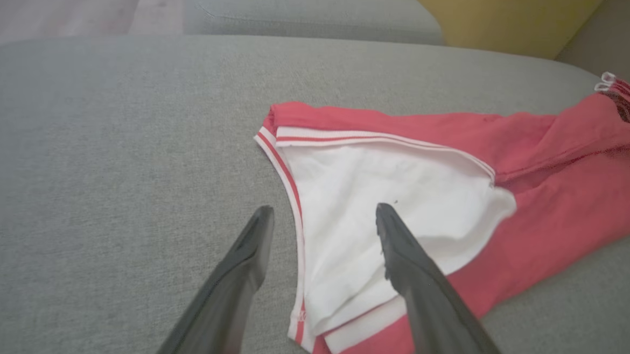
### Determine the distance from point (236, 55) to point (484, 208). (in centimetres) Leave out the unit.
28.4

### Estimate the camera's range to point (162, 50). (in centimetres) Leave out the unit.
28.7

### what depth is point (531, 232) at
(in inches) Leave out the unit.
7.2

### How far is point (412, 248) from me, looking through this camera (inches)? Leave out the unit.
3.2

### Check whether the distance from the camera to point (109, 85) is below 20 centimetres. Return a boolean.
False

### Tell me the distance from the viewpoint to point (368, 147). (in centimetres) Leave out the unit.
18.9

